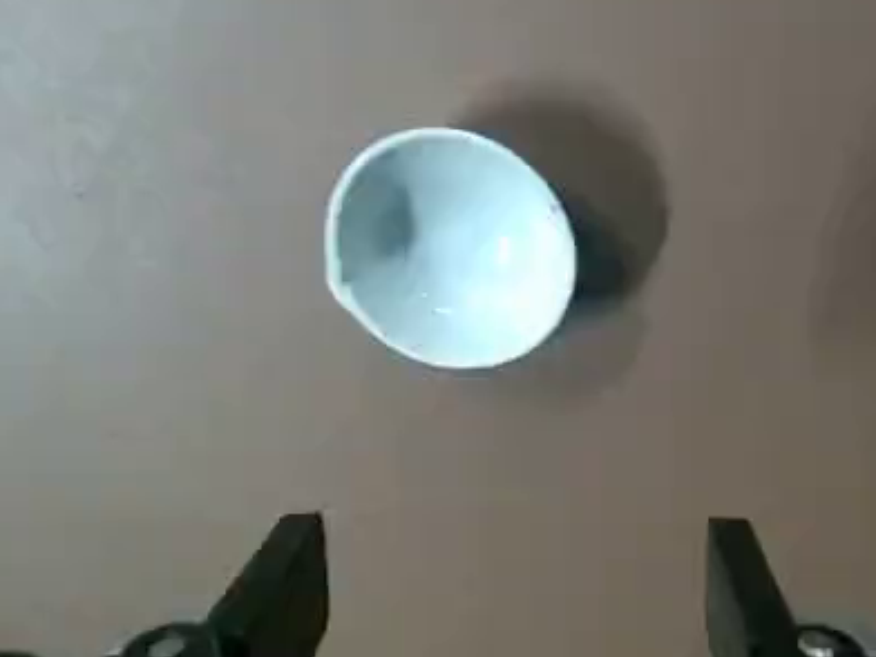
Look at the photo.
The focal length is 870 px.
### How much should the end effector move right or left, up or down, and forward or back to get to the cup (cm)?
left by 2.4, up by 4.1, forward by 9.1

